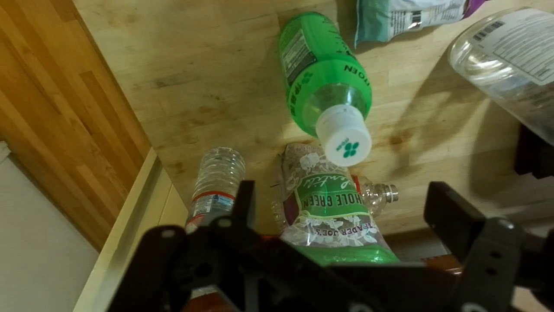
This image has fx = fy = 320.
Prompt: width of the white lid seen at x=341, y=129?
A. 2.9 cm
B. 21.1 cm
C. 5.6 cm
D. 10.9 cm
Response: A

